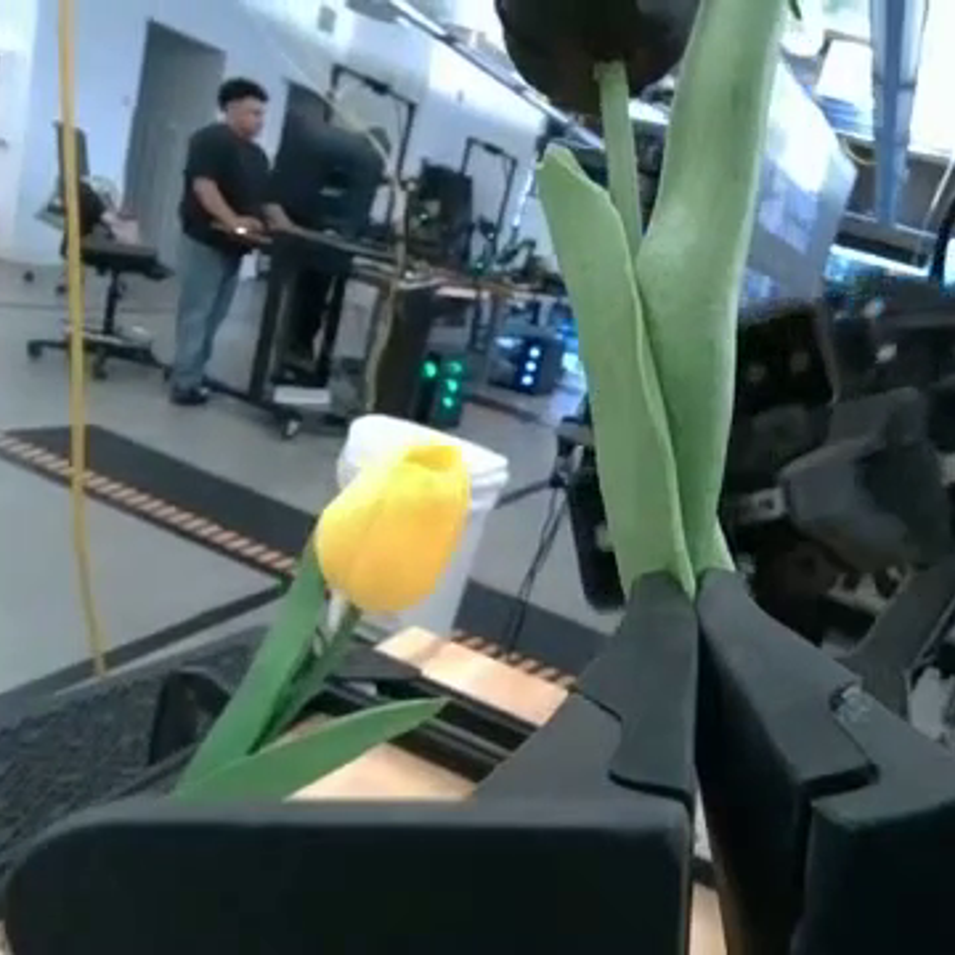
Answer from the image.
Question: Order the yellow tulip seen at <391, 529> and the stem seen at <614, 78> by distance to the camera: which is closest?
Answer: stem

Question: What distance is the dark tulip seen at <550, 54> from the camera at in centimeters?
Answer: 14.6

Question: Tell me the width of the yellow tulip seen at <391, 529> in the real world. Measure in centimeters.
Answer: 4.4

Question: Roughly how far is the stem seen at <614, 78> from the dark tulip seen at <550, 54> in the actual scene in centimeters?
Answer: 1.2

